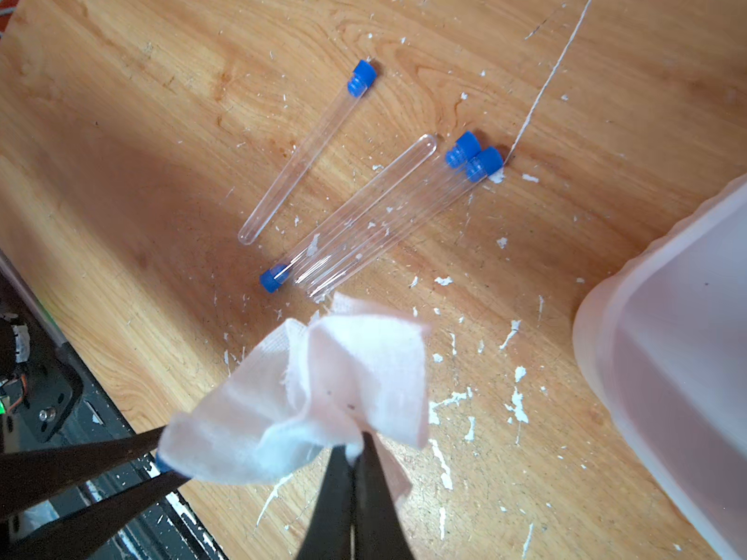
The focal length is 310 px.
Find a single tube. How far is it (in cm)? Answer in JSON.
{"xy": [305, 156], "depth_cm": 25.6}
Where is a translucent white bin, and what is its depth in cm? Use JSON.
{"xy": [691, 339], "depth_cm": 17.7}
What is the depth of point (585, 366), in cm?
19.3
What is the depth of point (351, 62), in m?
0.250
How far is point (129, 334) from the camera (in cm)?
29.9
